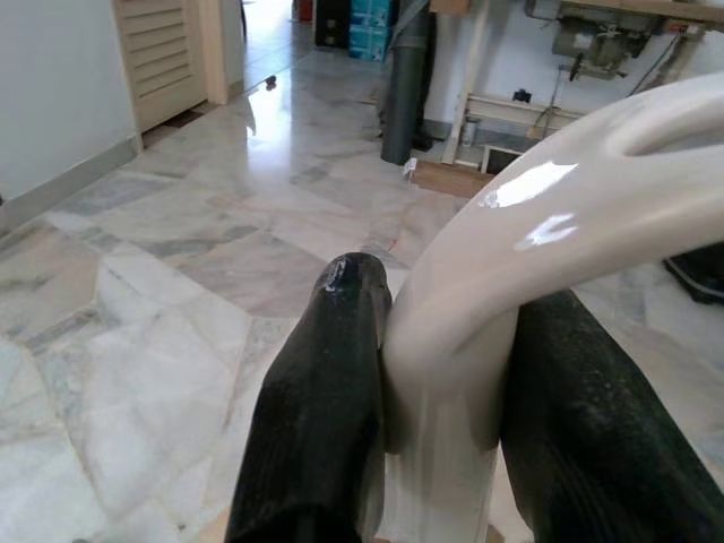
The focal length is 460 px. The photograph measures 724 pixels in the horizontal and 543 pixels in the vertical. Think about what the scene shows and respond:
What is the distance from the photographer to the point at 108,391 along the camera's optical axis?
904 millimetres

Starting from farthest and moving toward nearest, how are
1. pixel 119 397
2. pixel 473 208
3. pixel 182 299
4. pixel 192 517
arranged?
pixel 182 299 > pixel 119 397 > pixel 192 517 > pixel 473 208

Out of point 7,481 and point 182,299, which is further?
point 182,299

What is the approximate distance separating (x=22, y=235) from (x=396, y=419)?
1519 millimetres

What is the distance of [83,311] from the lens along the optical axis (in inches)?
41.64

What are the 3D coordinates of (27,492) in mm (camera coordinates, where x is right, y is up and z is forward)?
(-564, -377, 758)

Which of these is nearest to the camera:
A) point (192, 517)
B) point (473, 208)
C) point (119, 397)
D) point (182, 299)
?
point (473, 208)

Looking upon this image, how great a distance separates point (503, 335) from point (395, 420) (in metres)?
0.022

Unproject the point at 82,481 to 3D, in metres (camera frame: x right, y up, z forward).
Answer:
(-0.486, -0.368, 0.776)

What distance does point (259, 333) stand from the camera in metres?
1.066

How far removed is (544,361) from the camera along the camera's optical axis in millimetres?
62

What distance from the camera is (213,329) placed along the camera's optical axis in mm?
1060

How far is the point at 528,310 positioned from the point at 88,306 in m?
1.215

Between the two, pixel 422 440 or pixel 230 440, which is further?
pixel 230 440

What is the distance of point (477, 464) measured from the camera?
0.256 feet

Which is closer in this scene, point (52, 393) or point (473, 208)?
point (473, 208)

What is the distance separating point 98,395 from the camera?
2.937 ft

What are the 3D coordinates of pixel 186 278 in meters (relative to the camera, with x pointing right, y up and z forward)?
(-0.466, -0.030, 1.184)

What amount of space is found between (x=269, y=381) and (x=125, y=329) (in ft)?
3.648

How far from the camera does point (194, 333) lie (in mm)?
1044

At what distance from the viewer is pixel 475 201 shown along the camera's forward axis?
0.068 meters

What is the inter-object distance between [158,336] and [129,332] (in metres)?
0.069

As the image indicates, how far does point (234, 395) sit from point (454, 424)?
0.936 metres
